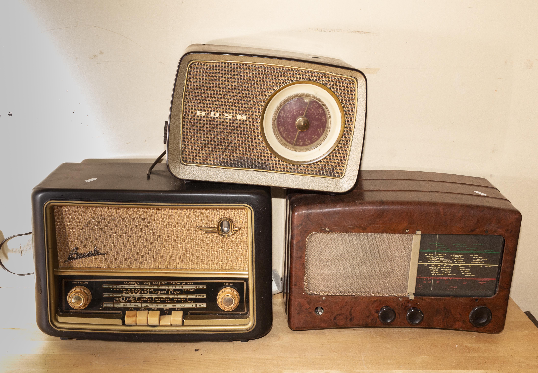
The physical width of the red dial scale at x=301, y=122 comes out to 3.8 inches.
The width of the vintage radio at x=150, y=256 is 16.9 inches.
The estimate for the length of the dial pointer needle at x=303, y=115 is 3.3 inches.
